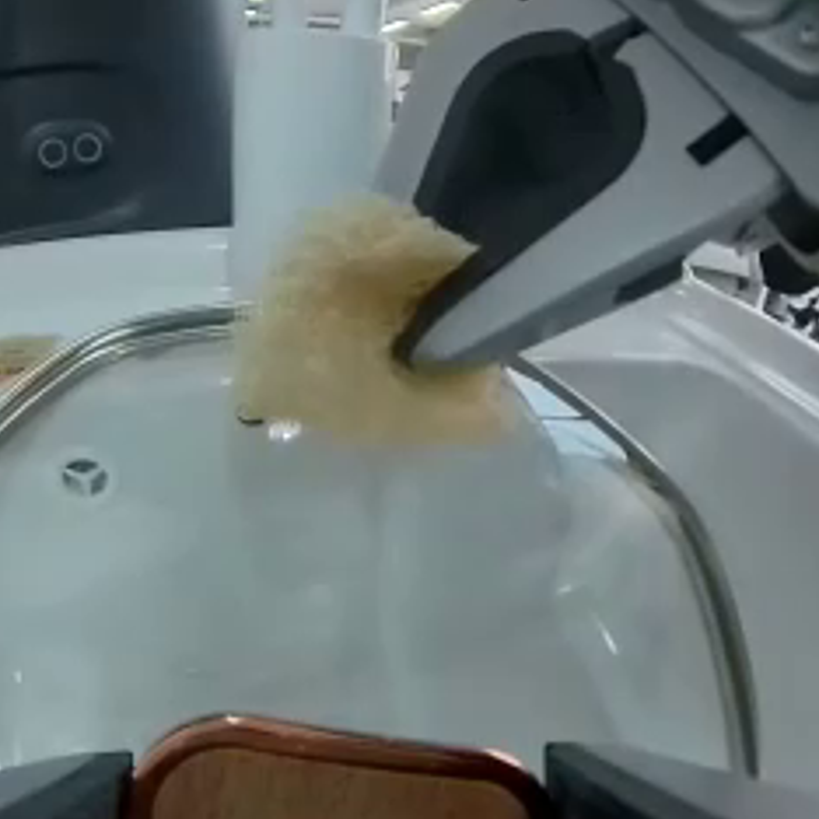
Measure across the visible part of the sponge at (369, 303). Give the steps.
Actual size: about 6.4 cm
Opposite edges: (364, 198), (377, 446)
Size in the image = sqrt((377 - 364)^2 + (446 - 198)^2) = 248 px
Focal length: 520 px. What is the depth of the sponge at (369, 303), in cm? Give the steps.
Depth = focal length * actual size / size in the image = 520 * 6.4 / 248 = 13.4 cm
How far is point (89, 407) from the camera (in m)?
0.181
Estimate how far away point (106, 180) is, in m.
0.352
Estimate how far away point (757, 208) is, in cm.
8.6
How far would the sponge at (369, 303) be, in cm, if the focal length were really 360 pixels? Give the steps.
Depth = focal length * actual size / size in the image = 360 * 6.4 / 248 = 9.3 cm
